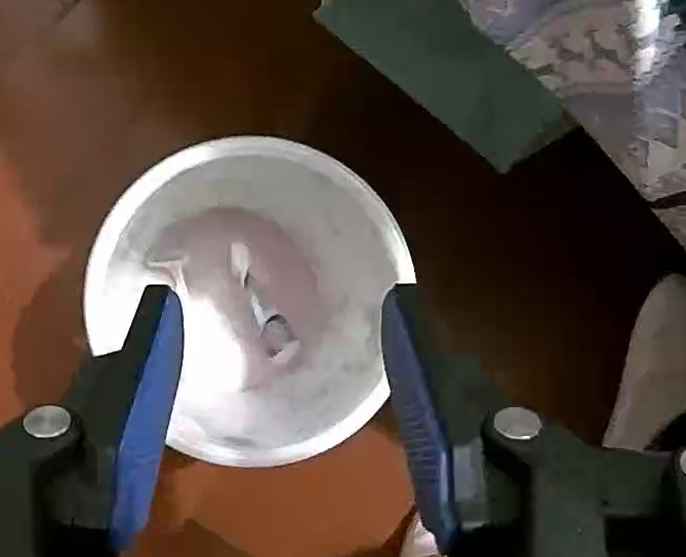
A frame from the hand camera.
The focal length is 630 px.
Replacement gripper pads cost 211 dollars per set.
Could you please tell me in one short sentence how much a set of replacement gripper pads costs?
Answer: A set of replacement gripper pads costs 211 dollars.
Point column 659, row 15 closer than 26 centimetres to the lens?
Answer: yes
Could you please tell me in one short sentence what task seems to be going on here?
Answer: A gripper seems to be picking up or placing a round container.
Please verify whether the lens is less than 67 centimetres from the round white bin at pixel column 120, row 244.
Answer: yes
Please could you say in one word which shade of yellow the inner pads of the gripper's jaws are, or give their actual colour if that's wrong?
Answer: Blue
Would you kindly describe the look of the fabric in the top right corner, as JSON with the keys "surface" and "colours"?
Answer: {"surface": "patterned", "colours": ["pale purple", "off-white"]}
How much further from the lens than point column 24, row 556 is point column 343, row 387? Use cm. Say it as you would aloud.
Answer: thirty-four centimetres
